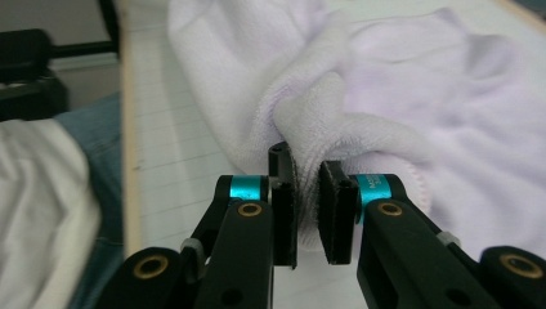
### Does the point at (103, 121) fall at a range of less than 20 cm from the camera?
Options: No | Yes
No

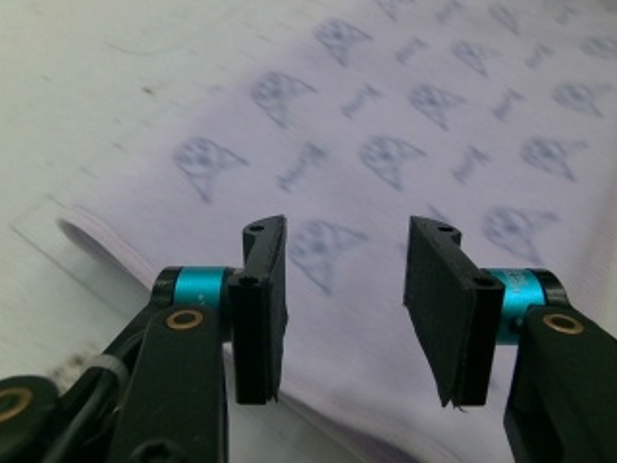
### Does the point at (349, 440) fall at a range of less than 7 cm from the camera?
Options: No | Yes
No

